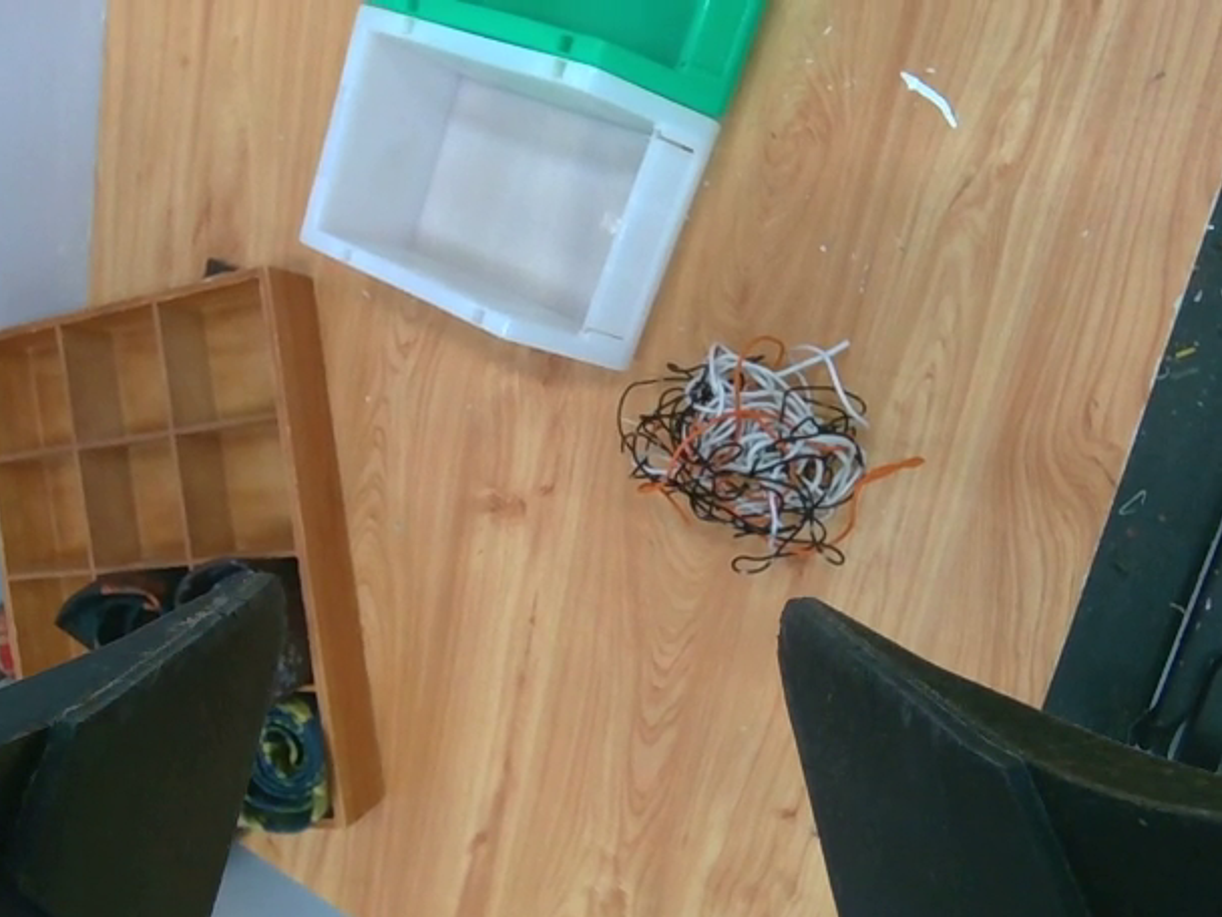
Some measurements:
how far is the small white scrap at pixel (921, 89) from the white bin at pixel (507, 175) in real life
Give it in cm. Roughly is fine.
21 centimeters
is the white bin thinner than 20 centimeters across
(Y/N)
Y
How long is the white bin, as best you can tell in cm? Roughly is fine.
19 centimeters
